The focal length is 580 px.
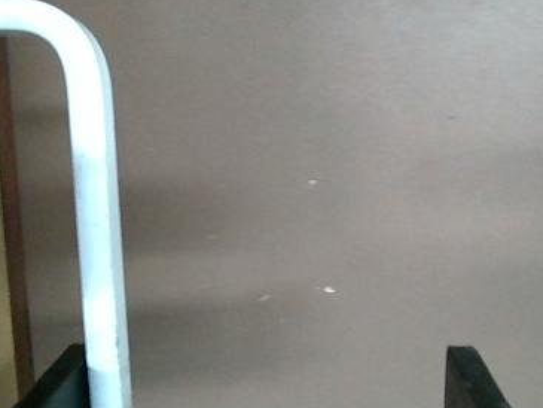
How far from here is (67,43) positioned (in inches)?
5.04

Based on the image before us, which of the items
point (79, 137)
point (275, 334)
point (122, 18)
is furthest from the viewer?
point (275, 334)

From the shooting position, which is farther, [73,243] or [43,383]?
[73,243]

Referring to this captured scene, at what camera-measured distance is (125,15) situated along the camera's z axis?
26.9 cm

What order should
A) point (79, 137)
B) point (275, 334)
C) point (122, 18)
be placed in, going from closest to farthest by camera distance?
point (79, 137), point (122, 18), point (275, 334)

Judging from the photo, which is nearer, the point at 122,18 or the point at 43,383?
the point at 43,383

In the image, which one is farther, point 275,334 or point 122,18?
point 275,334

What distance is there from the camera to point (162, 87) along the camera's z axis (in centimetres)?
27.5

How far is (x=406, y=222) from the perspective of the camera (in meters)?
0.286

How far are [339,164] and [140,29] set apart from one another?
0.114m

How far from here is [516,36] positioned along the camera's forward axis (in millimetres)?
271

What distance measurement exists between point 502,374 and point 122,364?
229 millimetres

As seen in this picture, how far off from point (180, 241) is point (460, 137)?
147 millimetres

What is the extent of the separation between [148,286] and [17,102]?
0.351ft

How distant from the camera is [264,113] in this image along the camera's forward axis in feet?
0.909

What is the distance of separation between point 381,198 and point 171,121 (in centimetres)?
10.9

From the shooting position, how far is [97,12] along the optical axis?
26.9 cm

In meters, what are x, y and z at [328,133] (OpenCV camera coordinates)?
(0.028, -0.035, 0.279)

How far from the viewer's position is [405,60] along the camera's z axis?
273mm

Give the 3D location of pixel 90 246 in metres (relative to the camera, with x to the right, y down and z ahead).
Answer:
(-0.040, 0.009, 0.133)

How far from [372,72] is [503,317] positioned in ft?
0.472

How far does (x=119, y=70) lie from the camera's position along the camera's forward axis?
0.273 m

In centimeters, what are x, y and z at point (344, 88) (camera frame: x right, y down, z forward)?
(3.5, -5.6, 27.5)
